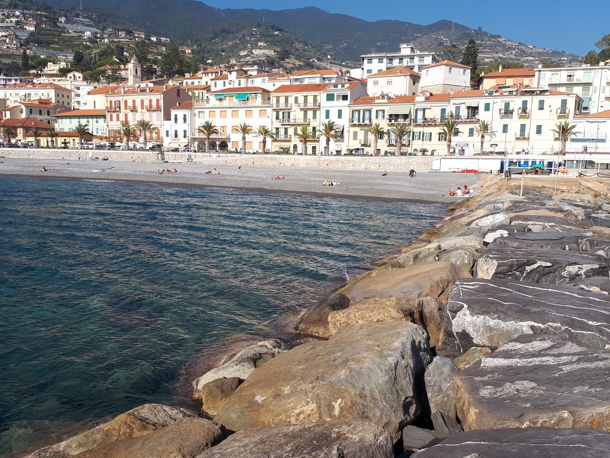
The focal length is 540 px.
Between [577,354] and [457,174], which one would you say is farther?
[457,174]

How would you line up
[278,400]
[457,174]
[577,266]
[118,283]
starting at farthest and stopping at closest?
[457,174]
[118,283]
[577,266]
[278,400]

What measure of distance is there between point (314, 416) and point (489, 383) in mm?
2031

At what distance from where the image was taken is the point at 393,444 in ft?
19.5

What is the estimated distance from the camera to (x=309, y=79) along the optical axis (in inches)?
3140

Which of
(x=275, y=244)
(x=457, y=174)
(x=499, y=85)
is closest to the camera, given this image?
(x=275, y=244)

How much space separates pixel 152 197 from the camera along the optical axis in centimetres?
3982

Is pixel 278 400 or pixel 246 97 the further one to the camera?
pixel 246 97

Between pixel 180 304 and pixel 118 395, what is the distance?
481 centimetres

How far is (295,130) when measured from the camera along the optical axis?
7434 cm

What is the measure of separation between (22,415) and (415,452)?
6069mm

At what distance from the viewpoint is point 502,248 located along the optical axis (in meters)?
11.6

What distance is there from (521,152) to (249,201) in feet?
107

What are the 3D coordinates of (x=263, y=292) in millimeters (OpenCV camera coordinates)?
(-1106, 1723, 14622)

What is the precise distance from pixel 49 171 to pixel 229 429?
6003 centimetres

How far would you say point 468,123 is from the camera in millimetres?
62736

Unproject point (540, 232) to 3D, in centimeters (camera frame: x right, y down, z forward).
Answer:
(592, 10, 1368)

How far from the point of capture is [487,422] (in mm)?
5478

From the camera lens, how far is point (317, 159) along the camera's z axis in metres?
59.6

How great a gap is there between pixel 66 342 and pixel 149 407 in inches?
197

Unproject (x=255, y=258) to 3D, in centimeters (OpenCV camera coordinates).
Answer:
(-175, 104, 1906)

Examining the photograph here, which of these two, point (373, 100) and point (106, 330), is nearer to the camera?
point (106, 330)

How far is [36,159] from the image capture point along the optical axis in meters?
72.8
